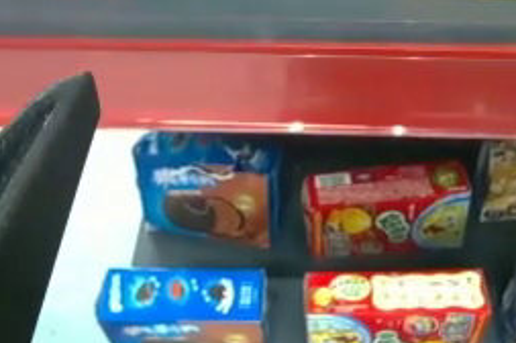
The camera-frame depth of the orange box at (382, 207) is 22.7 inches.
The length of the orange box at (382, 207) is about 5.6 inches.
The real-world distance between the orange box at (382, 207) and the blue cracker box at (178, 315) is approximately 7.5 inches.
